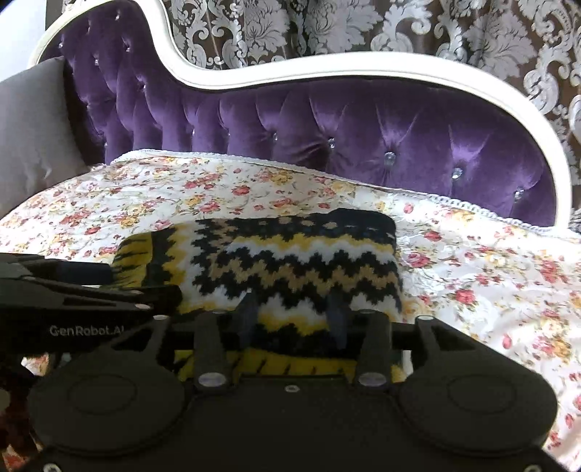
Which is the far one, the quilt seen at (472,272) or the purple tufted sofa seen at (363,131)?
purple tufted sofa
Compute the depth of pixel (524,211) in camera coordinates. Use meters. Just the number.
0.27
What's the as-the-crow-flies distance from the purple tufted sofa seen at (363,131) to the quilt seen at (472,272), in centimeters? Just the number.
23
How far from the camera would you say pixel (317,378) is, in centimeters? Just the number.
6
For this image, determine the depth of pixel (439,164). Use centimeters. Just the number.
30
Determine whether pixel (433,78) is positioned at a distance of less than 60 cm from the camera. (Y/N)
Y
